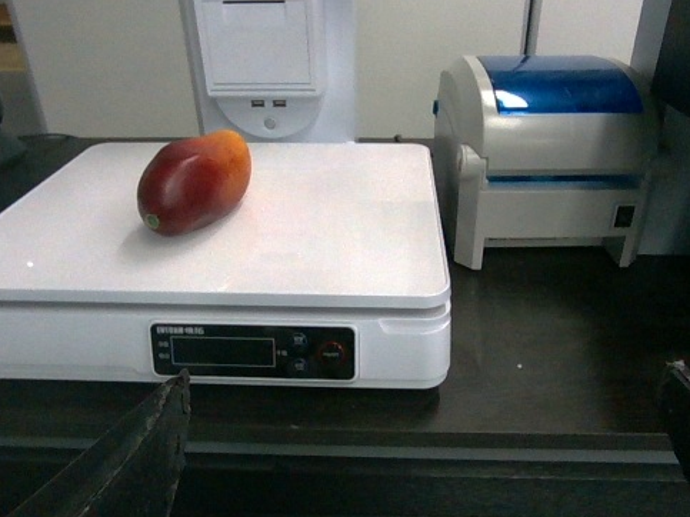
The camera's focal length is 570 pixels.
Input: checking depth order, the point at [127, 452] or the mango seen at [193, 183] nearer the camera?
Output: The point at [127, 452]
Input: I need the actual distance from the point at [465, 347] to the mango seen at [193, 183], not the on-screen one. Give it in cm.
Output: 23.7 cm
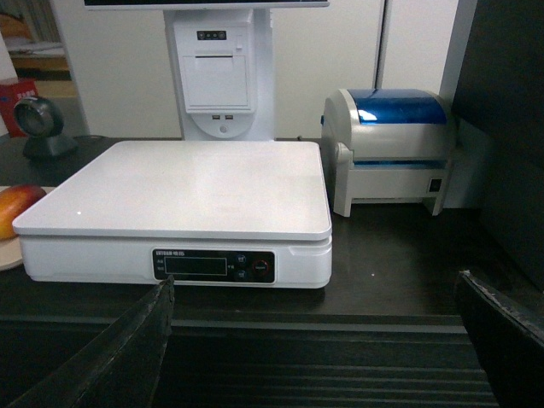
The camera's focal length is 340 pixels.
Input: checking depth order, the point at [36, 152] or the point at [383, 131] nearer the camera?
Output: The point at [383, 131]
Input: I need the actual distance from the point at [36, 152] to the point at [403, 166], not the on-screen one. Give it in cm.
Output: 77.1 cm
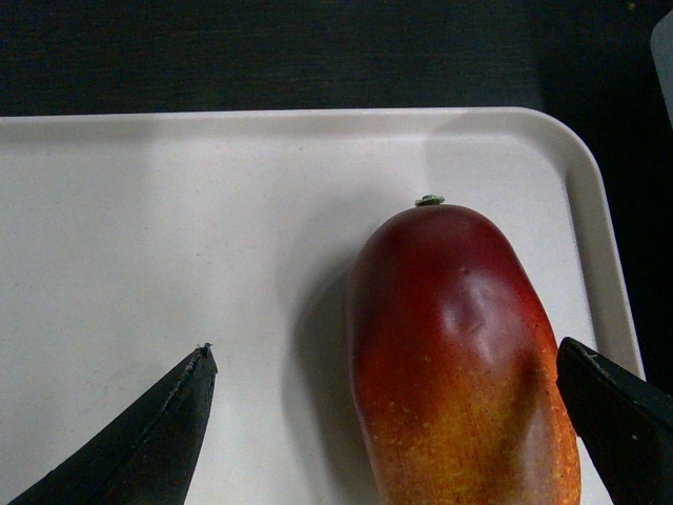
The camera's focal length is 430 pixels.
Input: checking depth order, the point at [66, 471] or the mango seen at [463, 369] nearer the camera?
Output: The point at [66, 471]
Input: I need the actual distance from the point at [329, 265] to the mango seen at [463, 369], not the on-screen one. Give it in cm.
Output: 7.2 cm
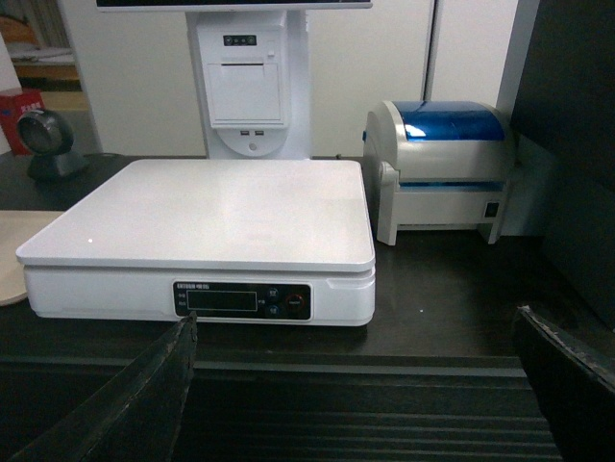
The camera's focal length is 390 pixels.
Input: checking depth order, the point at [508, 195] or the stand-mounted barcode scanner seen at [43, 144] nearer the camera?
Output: The point at [508, 195]
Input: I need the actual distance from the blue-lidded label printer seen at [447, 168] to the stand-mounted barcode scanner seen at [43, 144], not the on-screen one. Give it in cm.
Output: 74.5 cm
